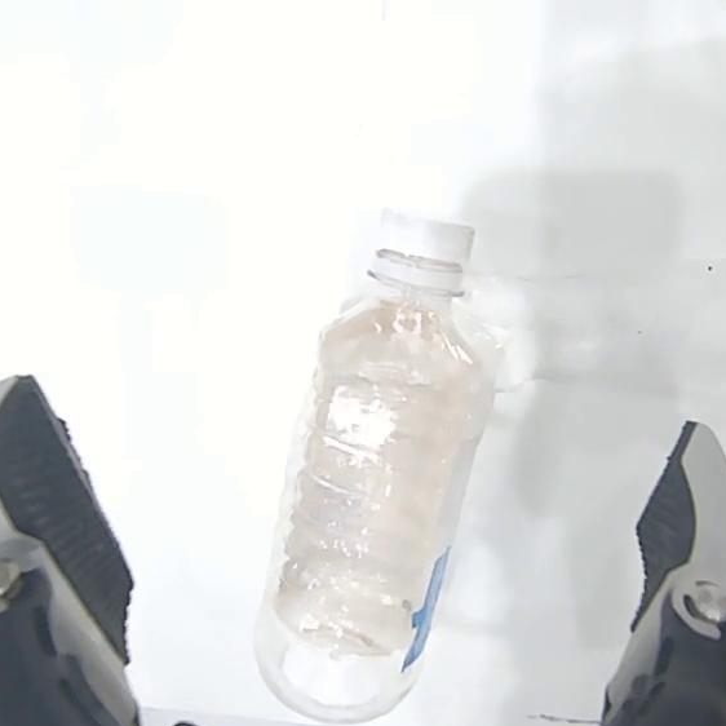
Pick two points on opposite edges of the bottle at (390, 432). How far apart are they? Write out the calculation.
True size ≈ 18.4 cm
Endpoints: (326, 719), (438, 223)
Apparent size = sqrt((438 - 326)^2 + (719 - 223)^2) = 508 px
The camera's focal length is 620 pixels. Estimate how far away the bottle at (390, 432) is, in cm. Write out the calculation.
Depth = focal length * true size / apparent size = 620 * 18.4 / 508 = 22.5 cm
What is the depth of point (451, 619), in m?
0.278
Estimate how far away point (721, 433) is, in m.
0.232
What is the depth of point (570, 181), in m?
0.212
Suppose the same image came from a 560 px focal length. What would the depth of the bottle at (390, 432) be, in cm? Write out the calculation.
Depth = focal length * true size / apparent size = 560 * 18.4 / 508 = 20.3 cm
